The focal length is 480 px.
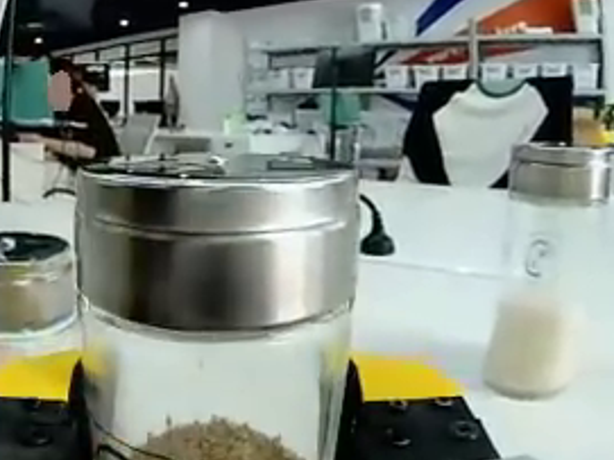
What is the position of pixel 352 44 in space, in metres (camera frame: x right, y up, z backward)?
(0.570, 2.098, -5.203)

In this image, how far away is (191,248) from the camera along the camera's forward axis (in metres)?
0.069

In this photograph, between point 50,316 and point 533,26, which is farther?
point 533,26

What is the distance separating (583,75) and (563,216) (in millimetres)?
4836

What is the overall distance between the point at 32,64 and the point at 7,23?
7.97 inches

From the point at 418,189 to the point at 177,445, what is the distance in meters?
0.928

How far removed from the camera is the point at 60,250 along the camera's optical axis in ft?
0.451

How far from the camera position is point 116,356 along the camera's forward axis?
7.6cm

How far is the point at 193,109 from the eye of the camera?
5.358 meters

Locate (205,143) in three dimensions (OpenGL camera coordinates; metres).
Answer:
(-0.794, 0.671, -3.641)

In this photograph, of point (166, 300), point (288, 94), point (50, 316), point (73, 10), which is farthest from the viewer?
point (288, 94)

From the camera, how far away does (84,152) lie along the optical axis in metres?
2.162

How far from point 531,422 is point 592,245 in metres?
0.084

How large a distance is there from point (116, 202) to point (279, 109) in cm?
554.8

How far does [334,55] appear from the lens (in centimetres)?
376.0

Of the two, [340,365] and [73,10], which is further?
[73,10]

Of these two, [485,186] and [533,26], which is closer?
[485,186]

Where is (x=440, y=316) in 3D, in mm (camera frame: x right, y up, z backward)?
(95, -62, -327)

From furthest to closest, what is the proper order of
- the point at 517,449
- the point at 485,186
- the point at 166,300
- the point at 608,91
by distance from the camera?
the point at 608,91 > the point at 485,186 > the point at 517,449 > the point at 166,300

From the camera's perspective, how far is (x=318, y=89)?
3977 millimetres

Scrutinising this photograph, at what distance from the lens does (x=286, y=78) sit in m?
5.353

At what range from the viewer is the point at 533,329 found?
209 mm

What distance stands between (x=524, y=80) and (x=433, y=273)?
2.698 feet
